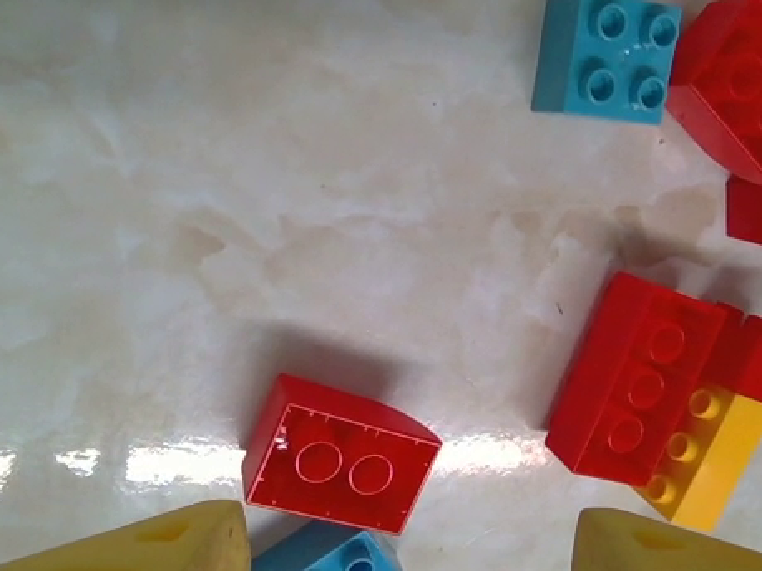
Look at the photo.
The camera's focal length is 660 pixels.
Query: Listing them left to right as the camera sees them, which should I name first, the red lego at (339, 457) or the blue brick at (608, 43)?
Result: the red lego
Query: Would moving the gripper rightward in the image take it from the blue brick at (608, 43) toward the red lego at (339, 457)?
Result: no
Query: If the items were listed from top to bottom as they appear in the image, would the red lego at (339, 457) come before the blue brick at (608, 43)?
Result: no
